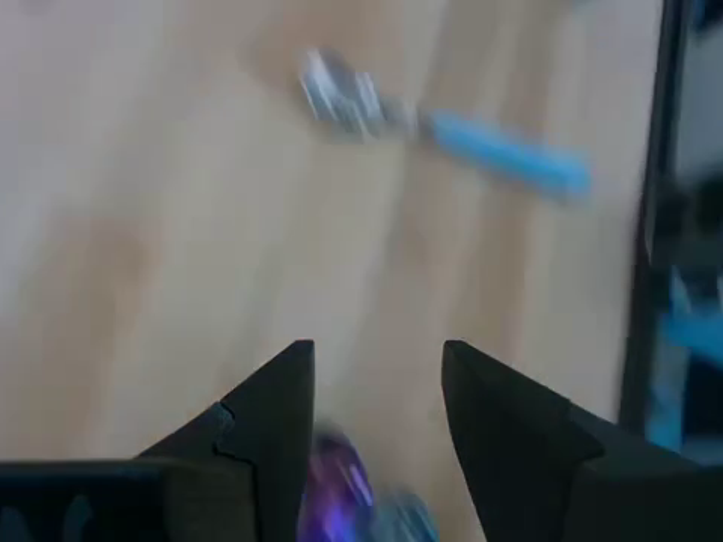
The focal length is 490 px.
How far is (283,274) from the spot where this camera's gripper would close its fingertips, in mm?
114

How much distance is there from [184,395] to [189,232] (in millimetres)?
68

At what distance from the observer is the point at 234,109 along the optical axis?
0.225 meters

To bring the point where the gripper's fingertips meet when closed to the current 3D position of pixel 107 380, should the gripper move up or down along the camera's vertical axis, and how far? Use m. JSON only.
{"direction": "down", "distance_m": 0.023}

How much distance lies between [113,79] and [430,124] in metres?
0.152

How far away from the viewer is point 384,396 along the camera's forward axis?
0.716 feet

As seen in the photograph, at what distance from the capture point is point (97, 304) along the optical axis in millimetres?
190

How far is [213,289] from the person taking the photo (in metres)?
0.205

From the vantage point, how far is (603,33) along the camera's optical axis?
1.013 ft

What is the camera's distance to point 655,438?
258 millimetres

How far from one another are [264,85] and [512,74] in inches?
5.58

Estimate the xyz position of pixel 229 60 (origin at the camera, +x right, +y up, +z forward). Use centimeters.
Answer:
(-6.3, 10.0, 22.9)

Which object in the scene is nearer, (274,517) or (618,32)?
(274,517)

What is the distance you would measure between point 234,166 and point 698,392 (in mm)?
273

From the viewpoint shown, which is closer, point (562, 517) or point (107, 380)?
point (562, 517)

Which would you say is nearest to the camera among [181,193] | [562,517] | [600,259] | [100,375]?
[562,517]

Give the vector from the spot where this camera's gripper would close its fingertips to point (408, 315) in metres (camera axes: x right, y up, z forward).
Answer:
(0.018, -0.001, 0.120)

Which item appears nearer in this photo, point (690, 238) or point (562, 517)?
point (562, 517)

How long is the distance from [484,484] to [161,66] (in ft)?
0.715

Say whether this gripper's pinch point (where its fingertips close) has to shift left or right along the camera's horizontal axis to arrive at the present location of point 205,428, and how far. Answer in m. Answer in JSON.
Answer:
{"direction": "left", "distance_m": 0.025}

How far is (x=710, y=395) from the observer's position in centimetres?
27.6

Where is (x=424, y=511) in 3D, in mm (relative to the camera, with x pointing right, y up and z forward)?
(26, -101, 206)

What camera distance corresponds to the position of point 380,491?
20.9cm

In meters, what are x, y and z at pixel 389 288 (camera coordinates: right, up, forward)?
(0.013, -0.008, 0.230)

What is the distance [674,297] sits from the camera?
0.848ft

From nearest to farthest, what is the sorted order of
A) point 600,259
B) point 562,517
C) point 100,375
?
point 562,517 < point 100,375 < point 600,259

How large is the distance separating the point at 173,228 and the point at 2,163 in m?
0.072
